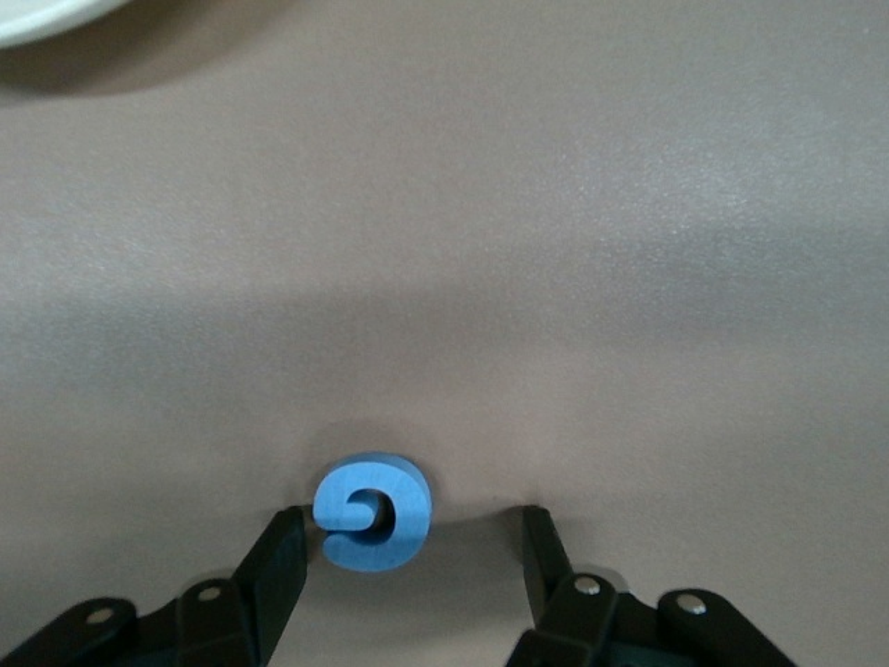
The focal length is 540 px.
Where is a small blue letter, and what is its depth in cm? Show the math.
Pixel: (366, 482)
Edge pixels: (313, 512), (431, 512)
Span in pixels = 431 - 313 = 118 px
Real span ~ 3.2 cm
Depth = focal length * real span / span in pixels = 540 * 3.2 / 118 = 14.6 cm
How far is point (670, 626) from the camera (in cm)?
9.9
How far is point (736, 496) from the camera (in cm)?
15.1
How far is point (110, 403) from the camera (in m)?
0.15
